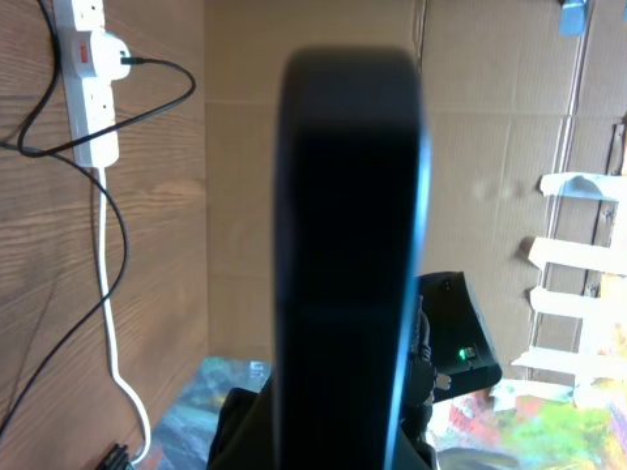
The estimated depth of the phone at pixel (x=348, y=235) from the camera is 46 millimeters.
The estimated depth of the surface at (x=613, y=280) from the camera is 901 millimeters.
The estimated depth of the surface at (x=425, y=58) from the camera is 851 millimeters.
